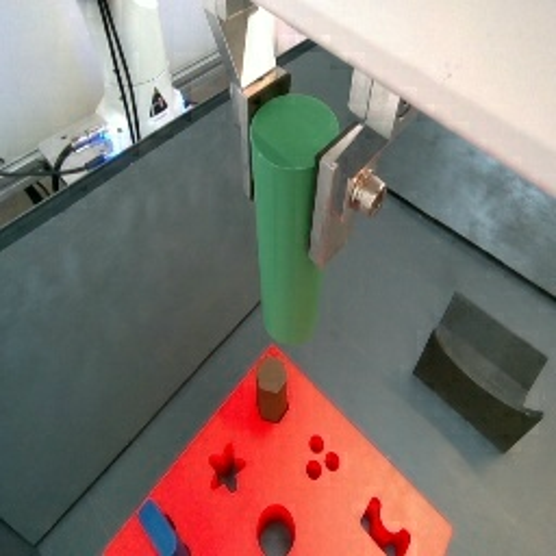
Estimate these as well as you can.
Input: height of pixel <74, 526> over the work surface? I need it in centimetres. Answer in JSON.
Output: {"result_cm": 0.0}
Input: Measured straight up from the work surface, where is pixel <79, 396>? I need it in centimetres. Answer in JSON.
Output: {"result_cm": 5.6}
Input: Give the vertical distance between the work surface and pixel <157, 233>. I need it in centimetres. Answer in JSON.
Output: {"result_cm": 10.8}
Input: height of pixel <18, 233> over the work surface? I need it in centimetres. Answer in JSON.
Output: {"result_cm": 16.0}
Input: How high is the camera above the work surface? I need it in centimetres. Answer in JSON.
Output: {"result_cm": 40.4}
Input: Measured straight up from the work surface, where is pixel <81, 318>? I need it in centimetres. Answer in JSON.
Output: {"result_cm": 9.6}
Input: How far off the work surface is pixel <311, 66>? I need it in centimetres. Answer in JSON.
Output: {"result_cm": 14.8}
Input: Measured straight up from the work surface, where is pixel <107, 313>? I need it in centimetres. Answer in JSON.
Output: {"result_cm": 8.7}
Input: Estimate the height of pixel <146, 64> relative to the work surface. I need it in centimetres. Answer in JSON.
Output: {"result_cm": 16.4}
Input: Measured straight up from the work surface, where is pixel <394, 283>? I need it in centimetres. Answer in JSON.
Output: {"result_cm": 0.0}
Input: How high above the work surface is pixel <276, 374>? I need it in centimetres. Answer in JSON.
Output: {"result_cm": 10.0}
